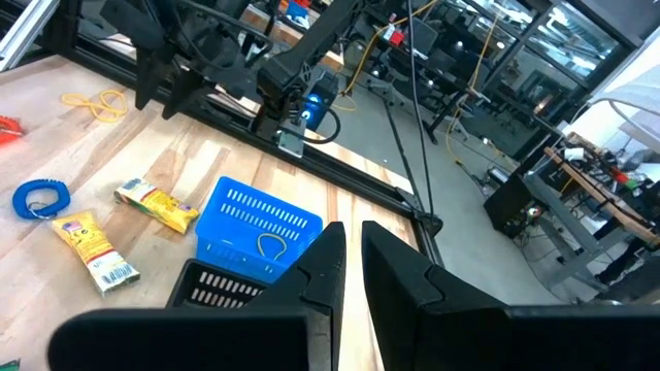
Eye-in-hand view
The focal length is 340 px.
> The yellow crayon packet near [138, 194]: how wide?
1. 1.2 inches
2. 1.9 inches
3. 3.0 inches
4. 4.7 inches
1
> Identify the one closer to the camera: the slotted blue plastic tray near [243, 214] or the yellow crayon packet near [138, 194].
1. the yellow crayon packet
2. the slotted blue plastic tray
1
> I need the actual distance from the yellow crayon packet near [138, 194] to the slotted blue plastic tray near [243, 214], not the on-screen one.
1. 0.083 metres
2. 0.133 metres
2
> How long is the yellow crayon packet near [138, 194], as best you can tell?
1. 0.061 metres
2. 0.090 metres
2
